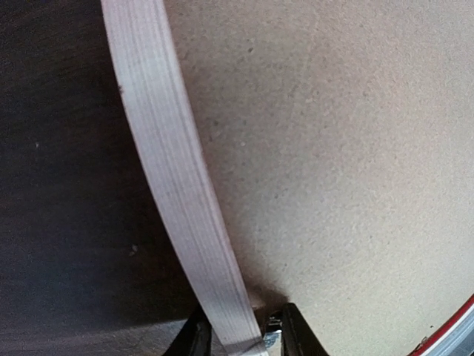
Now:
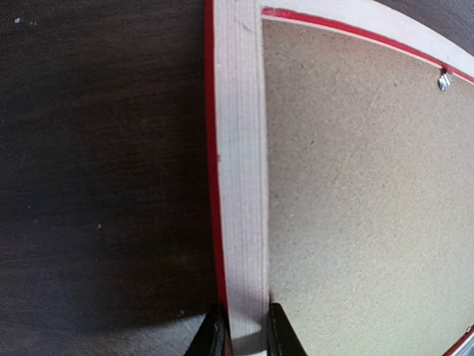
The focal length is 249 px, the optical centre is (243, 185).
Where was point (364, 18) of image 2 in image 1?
out of view
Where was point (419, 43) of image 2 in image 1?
out of view
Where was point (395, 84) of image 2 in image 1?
out of view
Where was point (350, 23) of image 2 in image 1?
out of view
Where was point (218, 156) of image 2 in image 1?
moved
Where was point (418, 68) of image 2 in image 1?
out of view
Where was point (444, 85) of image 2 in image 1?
out of view
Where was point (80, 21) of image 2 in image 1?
out of view
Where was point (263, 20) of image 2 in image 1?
out of view
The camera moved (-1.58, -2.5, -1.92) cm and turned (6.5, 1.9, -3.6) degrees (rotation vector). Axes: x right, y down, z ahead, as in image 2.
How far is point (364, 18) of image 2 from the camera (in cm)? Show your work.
In image 1: out of view, so can't triangulate
Depth by eye ≈ 8.4 cm
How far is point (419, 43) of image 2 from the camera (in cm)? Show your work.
In image 1: out of view, so can't triangulate
Depth by eye ≈ 9.5 cm
